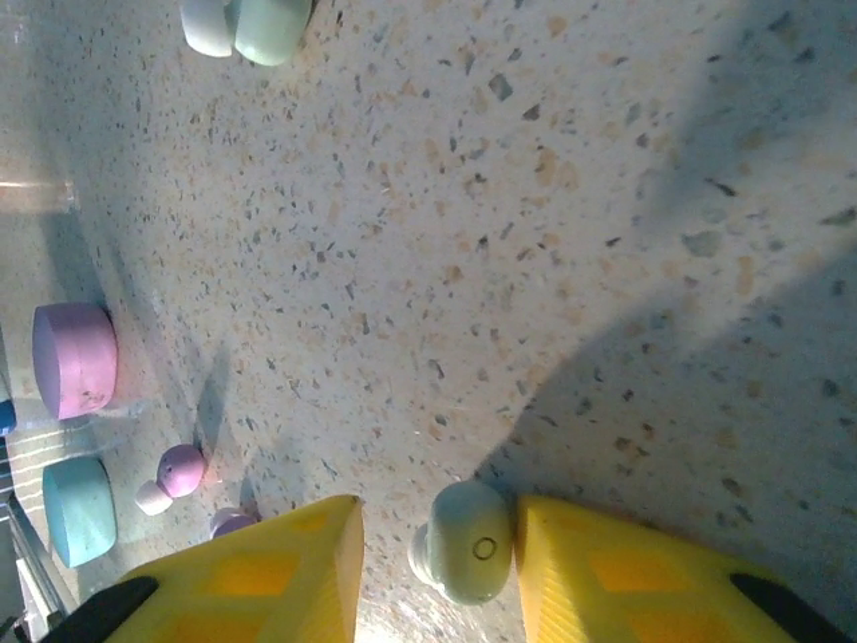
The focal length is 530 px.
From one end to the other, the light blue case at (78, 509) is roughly 6 centimetres.
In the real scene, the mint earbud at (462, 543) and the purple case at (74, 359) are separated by 21 centimetres, point to point.
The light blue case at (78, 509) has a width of 4 centimetres.
